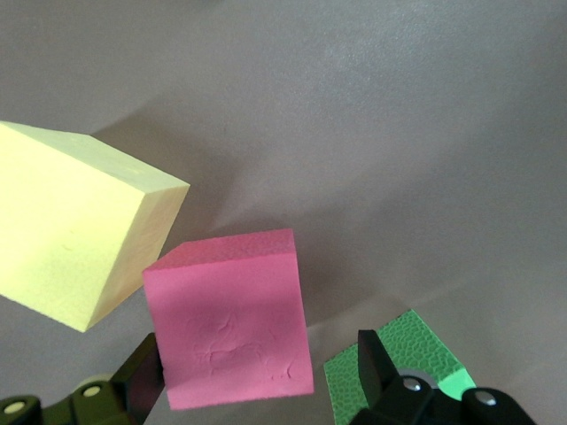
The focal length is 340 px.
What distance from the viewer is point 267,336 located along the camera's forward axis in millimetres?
131

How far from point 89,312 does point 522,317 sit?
220mm

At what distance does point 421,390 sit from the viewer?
4.02 inches

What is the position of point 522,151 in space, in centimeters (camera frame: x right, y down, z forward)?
(12.7, -3.3, 18.2)

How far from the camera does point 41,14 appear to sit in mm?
174

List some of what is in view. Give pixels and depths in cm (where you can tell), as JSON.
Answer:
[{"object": "red block", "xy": [233, 320], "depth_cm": 13.0}, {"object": "green block", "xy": [394, 354]}]

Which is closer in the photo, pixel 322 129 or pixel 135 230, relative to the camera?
pixel 135 230

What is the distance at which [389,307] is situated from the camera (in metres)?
0.193

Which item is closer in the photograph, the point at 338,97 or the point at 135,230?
the point at 135,230

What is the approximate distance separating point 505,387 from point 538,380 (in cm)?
1.9

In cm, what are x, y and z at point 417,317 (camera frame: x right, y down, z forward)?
(7.1, 5.6, 18.3)

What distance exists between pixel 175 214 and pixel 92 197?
2.41 inches

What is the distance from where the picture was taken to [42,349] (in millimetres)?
197

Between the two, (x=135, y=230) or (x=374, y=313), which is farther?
(x=374, y=313)

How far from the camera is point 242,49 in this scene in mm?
176

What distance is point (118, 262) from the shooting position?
0.129m

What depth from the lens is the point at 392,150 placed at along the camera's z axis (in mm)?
182

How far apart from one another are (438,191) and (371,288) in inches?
2.53
